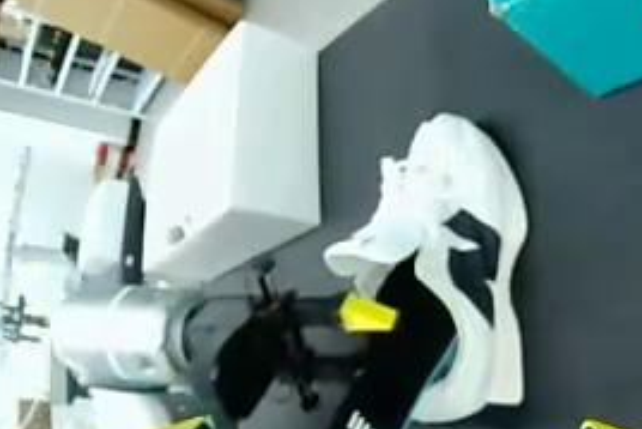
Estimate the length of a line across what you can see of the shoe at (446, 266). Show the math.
Real span ≈ 25.1 cm
Opposite edges: (387, 159), (521, 400)
Apparent span = √((521 - 387)² + (400 - 159)²) = 276 px
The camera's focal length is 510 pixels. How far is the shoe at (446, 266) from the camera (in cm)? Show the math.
Depth = focal length × real span / apparent span = 510 × 25.1 / 276 = 46.4 cm
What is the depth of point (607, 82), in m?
0.391
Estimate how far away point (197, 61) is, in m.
3.521
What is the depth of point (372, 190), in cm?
62.2
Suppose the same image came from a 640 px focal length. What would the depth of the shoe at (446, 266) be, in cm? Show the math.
Depth = focal length × real span / apparent span = 640 × 25.1 / 276 = 58.2 cm
